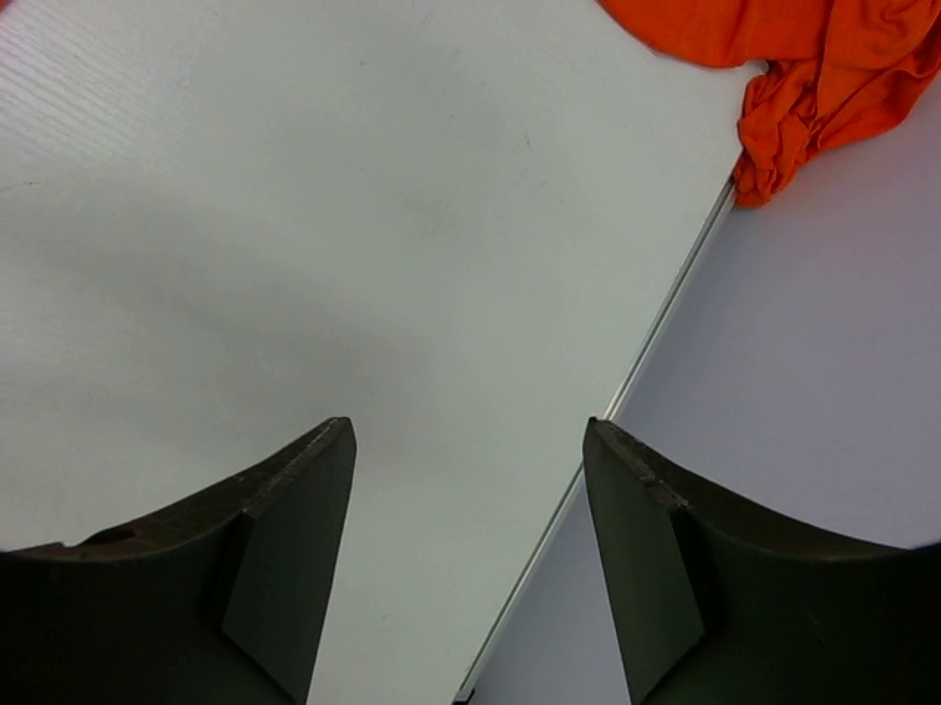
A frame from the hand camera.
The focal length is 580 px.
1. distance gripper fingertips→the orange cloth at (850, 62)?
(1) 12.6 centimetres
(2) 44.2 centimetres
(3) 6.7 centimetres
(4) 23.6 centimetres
2
